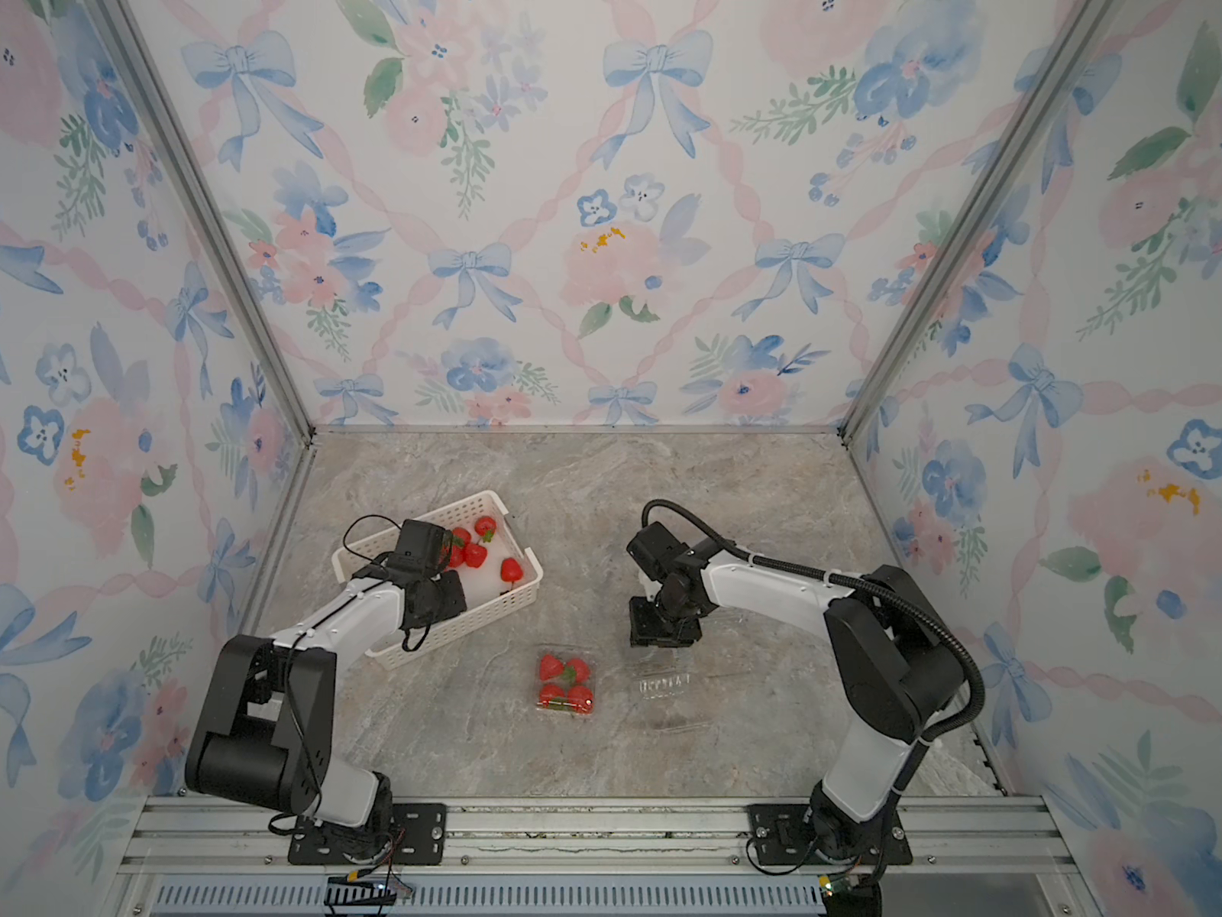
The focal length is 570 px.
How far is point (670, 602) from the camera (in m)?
0.779
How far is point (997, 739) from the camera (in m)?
0.872
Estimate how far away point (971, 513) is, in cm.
92.7
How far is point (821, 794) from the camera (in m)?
0.663
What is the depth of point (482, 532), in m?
1.042
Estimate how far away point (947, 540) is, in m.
0.981
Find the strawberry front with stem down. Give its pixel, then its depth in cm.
(553, 695), 84.3 cm
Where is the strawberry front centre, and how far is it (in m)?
(580, 698), 0.838 m
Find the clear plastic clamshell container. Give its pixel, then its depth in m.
(567, 683), 0.871 m
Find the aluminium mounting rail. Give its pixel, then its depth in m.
(483, 835), 0.772 m
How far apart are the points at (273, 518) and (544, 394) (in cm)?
60.9
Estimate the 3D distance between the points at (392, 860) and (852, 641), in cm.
62.8
